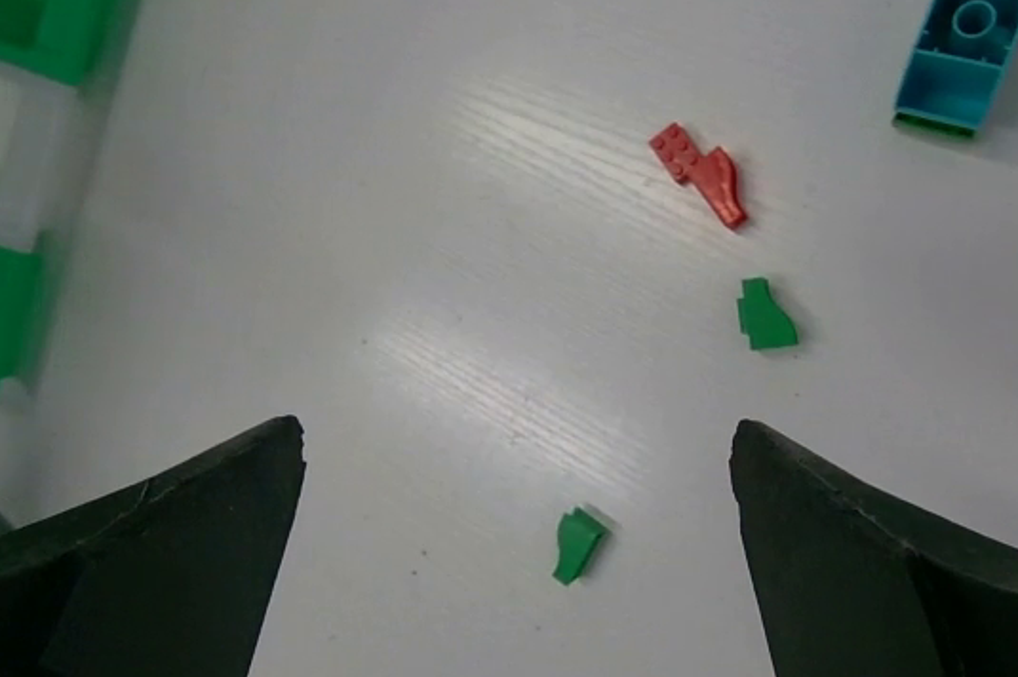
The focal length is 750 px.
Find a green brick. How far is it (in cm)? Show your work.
Position in the image: (767, 316)
Endpoints: (744, 280), (778, 348)
Apparent span = √((778 − 744)² + (348 − 280)²) = 76 px
True span ≈ 3.3 cm
Distance from the camera = focal length × true span / apparent span = 750 × 3.3 / 76 = 32.6 cm
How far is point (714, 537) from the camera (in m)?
0.351
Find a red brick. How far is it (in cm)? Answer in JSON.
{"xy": [697, 172], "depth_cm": 33.9}
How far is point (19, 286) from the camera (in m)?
0.523
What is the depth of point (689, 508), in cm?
35.6
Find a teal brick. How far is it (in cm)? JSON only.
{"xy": [967, 35], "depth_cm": 26.0}
